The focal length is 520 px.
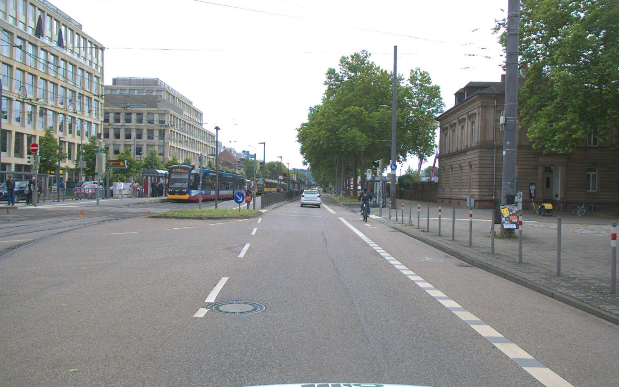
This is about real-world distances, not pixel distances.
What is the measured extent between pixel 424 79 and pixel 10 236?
5631 cm

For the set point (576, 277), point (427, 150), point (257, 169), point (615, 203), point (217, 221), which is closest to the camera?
point (576, 277)

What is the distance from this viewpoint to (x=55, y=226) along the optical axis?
770 inches

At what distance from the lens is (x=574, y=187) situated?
4610cm

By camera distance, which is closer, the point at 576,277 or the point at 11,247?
the point at 576,277

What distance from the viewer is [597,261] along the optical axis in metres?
12.2

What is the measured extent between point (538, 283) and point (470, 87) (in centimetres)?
4550

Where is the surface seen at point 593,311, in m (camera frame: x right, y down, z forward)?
(3.95, 1.63, 7.39)

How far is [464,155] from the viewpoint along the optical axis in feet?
167

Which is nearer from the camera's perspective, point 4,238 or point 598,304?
point 598,304

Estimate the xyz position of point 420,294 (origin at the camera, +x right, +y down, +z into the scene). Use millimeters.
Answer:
(1698, 1585, 8319)

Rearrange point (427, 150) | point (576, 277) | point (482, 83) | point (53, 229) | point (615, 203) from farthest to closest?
point (427, 150), point (482, 83), point (615, 203), point (53, 229), point (576, 277)

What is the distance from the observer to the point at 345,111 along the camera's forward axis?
61.4m

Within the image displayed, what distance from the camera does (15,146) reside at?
63192mm

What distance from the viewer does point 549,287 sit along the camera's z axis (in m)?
8.91

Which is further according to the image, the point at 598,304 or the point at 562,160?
the point at 562,160

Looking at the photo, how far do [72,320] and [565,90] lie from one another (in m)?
39.1

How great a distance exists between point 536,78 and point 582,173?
35.7 feet

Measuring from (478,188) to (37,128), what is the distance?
183ft

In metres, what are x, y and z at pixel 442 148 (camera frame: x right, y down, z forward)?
(14.92, -4.61, 60.60)

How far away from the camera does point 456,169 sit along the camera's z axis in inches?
2114

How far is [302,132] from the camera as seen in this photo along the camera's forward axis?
6732 centimetres

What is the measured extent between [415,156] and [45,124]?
5056cm
